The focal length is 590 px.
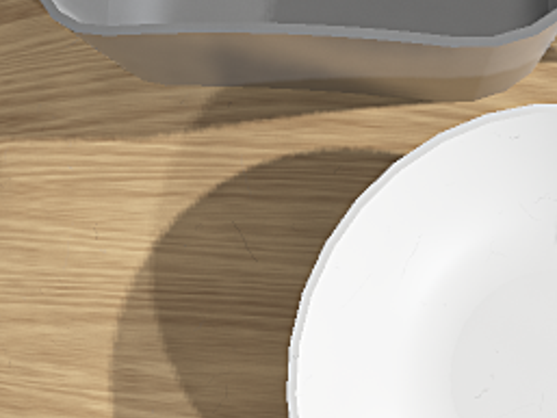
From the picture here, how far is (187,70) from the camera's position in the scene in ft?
0.723

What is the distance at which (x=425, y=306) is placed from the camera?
20.5 cm

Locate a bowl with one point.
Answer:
[549, 371]

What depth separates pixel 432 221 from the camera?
0.196 metres

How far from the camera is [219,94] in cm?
23.8

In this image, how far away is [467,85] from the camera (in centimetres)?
19.7

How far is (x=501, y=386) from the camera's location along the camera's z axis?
19.8 centimetres
